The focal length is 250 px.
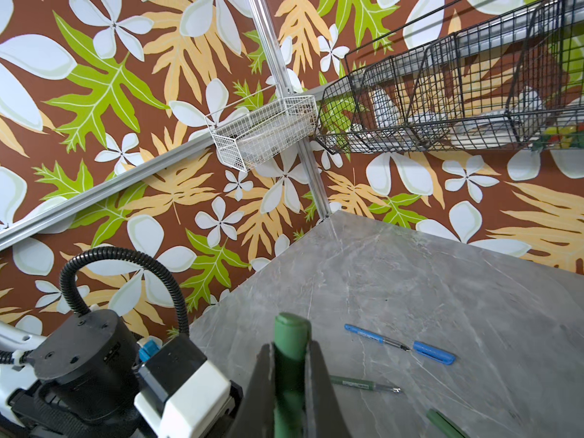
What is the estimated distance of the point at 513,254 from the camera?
51.5cm

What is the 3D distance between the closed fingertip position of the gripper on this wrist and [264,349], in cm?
1.2

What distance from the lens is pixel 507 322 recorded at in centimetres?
41.6

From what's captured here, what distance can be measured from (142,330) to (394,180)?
794 millimetres

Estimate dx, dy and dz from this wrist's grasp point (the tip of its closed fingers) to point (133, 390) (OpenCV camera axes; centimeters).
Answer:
(-12.6, 8.0, 10.0)

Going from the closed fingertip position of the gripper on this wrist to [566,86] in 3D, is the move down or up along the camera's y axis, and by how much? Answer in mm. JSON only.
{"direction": "up", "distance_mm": 212}

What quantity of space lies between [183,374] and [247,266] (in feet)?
2.321

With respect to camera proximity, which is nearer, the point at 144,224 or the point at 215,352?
the point at 215,352

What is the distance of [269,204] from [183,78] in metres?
0.418

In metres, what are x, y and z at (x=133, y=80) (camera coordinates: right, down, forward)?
(-0.375, -0.305, 0.563)

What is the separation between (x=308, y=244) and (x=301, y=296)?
0.211 metres

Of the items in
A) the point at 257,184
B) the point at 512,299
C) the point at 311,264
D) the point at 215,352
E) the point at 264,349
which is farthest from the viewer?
the point at 257,184

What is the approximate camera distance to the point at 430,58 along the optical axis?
1.383ft

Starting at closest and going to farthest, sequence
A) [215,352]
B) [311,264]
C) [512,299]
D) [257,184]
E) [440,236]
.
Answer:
[512,299]
[215,352]
[440,236]
[311,264]
[257,184]

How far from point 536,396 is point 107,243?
2.743 feet

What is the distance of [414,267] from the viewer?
57.8 centimetres

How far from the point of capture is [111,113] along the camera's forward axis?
551 mm

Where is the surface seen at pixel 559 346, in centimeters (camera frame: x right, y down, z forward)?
(38.2, 17.1, 36.7)

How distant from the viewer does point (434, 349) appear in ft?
1.349

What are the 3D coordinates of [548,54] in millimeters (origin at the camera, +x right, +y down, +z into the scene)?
(330, -198, 330)

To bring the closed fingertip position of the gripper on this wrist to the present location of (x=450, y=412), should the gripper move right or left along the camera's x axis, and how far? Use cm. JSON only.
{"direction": "right", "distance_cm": 22.1}

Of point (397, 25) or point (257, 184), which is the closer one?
point (397, 25)

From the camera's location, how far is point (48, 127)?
49.5 centimetres

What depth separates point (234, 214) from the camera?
30.54 inches

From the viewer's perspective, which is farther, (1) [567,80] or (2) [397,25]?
(2) [397,25]

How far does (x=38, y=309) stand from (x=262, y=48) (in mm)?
851

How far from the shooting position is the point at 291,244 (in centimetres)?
92.9
